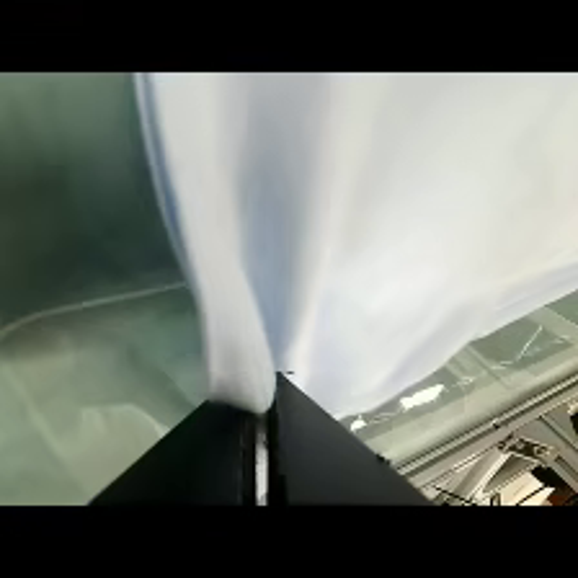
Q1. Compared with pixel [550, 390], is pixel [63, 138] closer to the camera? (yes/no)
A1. yes

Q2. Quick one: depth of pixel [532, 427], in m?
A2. 0.456 m

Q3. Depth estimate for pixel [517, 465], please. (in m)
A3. 0.468 m

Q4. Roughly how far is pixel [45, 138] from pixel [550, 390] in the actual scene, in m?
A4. 0.469 m

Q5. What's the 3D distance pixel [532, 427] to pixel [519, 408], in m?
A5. 0.016 m

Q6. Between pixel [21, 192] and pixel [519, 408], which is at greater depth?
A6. pixel [519, 408]

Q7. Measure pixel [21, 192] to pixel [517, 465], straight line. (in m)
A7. 0.449 m

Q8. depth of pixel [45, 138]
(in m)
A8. 0.109 m

